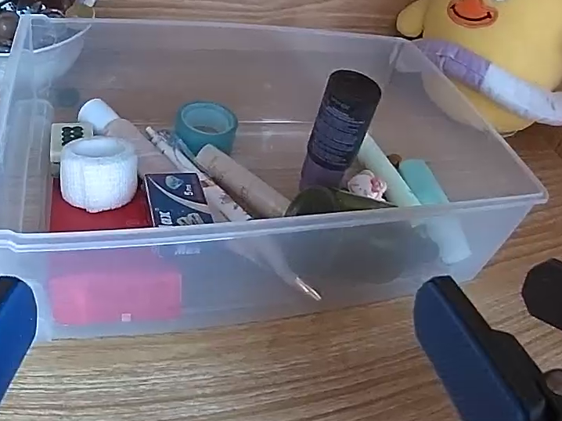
[request] Pick the teal tape roll at <207, 127> as your reference: is the yellow plush chick to the left or to the right in the frame? Answer in JSON.
[reply] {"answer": "right"}
[request] in this photo, which way does the white tape roll at <99, 172> have to slide to end up at the dark bottle: right or left? Answer in JSON.
[reply] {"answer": "right"}
[request] With the red box at <113, 296> as reference, answer right or left: where is the dark bottle in the image? Answer in JSON.
[reply] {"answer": "right"}
[request] The teal tape roll at <207, 127> wider than 8 centimetres? Answer in JSON.
[reply] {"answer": false}
